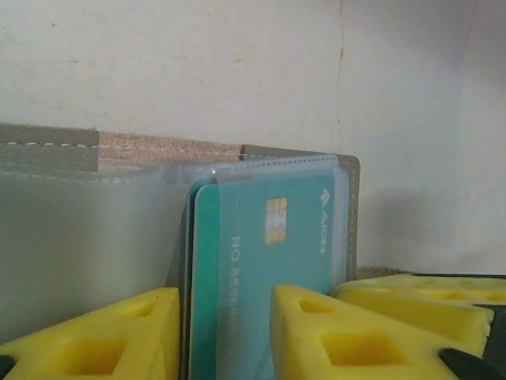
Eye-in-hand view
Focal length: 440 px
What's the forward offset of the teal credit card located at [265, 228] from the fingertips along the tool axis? Approx. 24 millimetres.
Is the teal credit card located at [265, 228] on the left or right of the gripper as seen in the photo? Going by the photo, right.
